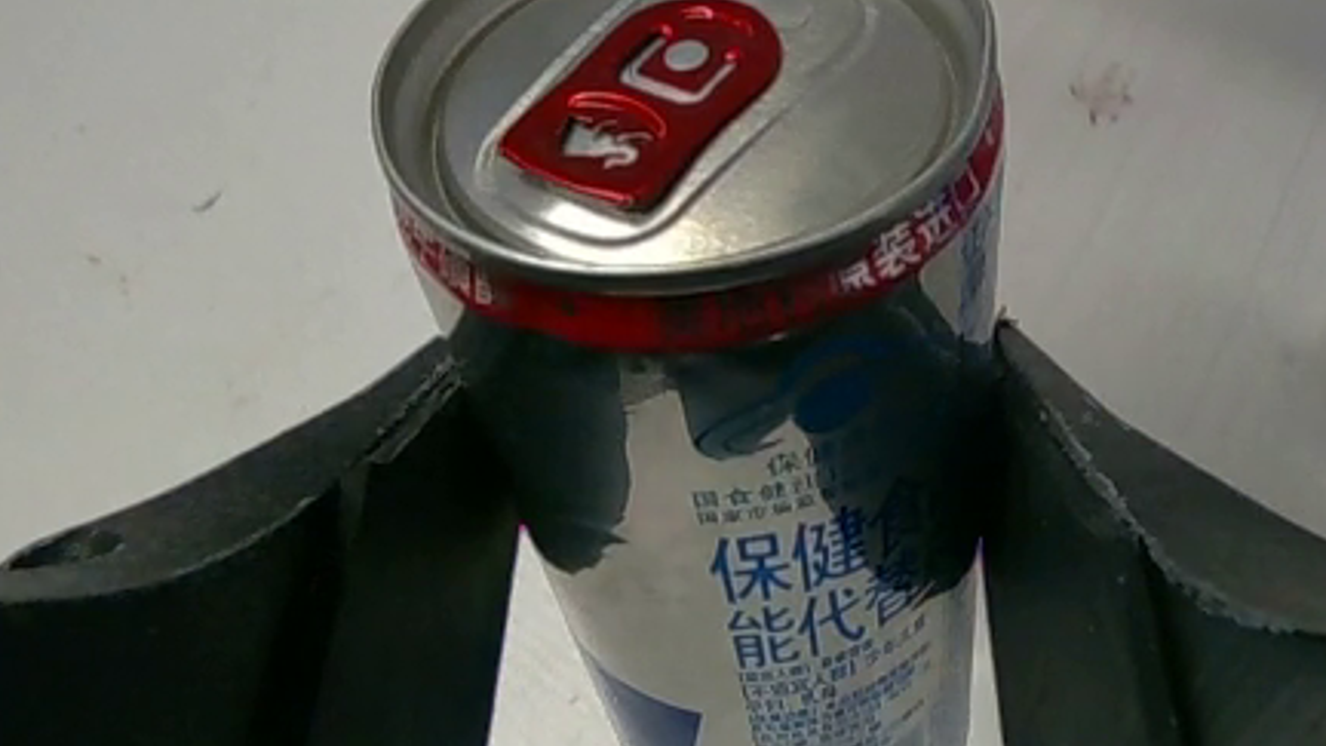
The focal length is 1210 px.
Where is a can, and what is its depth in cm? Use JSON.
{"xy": [695, 130], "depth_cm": 10.0}
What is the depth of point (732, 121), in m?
0.101
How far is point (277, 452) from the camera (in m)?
0.097
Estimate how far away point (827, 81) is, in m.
0.104
